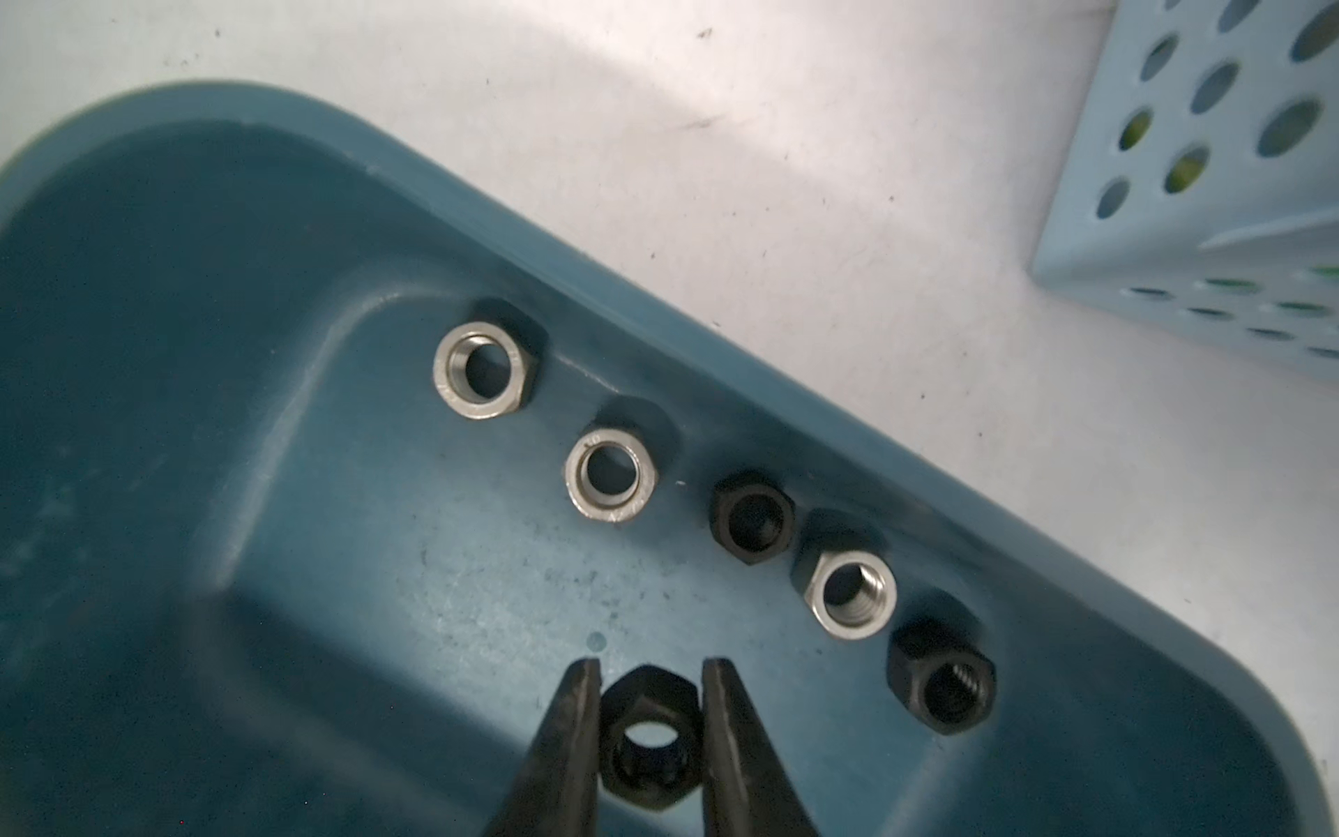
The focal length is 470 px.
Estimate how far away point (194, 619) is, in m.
0.133
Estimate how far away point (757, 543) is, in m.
0.129
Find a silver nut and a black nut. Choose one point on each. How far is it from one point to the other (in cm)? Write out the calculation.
Silver nut: at (467, 338), depth ≈ 12.2 cm
Black nut: at (941, 678), depth ≈ 13.3 cm
Difference across the image ≈ 15.7 cm
Depth difference = 13.3 − 12.2 = 1.1 cm
Distance = √(difference across the image² + depth difference²) = √(15.7² + 1.1²) = 15.7 cm
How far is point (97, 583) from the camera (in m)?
0.112
